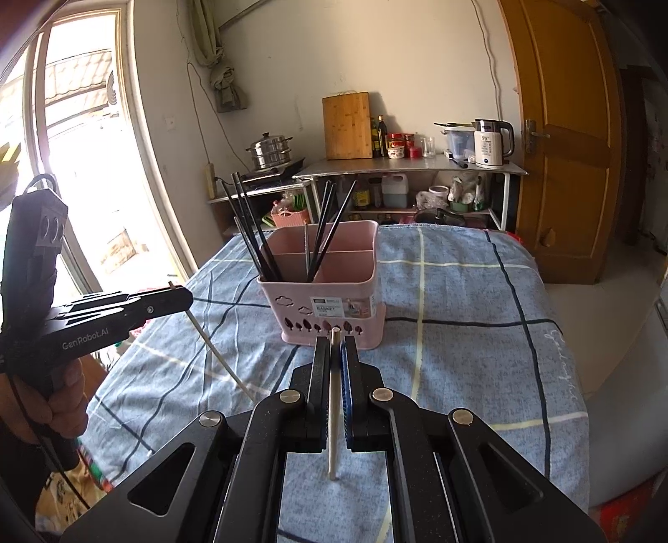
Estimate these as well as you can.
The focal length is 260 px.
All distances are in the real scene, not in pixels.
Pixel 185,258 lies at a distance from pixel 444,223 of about 159 centimetres.
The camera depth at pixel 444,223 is 126 centimetres.
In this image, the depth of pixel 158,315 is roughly 15 centimetres.
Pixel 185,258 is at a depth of 149 centimetres.
